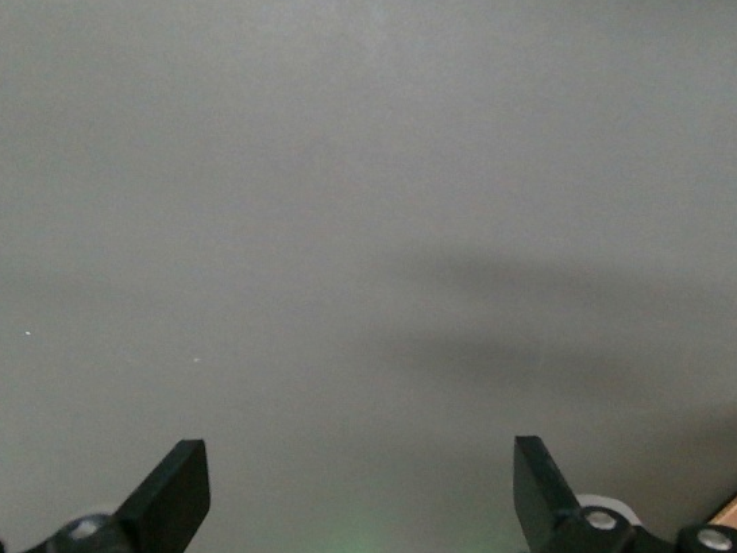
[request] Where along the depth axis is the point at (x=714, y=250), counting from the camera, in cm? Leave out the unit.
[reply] 49.2
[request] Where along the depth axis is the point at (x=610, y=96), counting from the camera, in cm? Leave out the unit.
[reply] 46.7
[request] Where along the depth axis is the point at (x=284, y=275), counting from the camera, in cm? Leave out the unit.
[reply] 56.2
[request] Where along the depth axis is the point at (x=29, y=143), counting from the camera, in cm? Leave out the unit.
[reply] 55.8
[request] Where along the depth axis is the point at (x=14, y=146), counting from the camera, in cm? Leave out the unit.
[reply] 56.1
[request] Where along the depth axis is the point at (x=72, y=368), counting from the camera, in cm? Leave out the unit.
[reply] 63.3
